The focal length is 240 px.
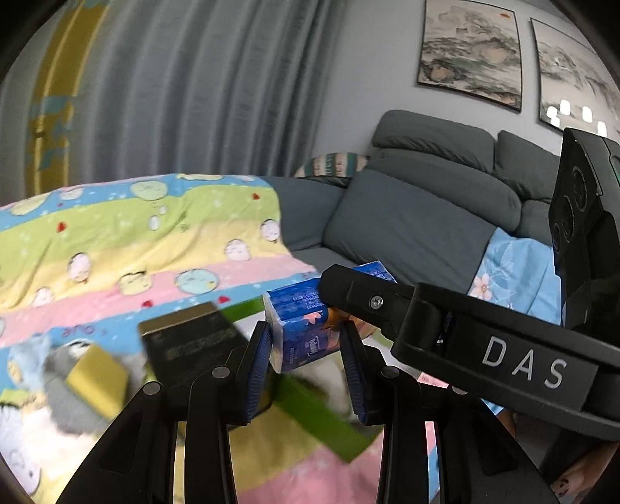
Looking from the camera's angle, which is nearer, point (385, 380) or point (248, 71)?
point (385, 380)

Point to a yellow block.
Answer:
(97, 376)

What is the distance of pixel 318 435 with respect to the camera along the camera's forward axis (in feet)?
0.764

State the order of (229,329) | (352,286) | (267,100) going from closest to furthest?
(352,286)
(229,329)
(267,100)

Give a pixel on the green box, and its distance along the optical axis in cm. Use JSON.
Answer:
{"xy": [322, 419], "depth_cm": 22.0}

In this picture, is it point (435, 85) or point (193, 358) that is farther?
point (435, 85)

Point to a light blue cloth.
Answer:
(515, 271)

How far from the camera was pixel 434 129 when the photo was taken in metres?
0.779

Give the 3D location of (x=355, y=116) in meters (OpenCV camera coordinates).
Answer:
(0.278, -0.854, 1.159)

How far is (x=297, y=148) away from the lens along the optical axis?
1275mm

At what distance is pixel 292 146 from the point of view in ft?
4.061

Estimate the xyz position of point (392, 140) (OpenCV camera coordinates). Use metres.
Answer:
(0.365, -0.534, 0.883)

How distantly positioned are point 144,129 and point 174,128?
0.142m

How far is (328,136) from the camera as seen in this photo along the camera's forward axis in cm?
130.3

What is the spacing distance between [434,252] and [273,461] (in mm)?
689

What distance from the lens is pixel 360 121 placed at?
1.151 metres

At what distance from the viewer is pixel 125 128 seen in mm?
597

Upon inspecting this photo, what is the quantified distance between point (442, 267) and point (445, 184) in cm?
34.7

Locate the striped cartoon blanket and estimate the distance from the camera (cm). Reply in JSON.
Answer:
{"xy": [128, 248], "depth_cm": 44.6}

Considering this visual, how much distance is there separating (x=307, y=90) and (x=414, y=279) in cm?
116.4

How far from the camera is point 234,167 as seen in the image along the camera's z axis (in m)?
1.075
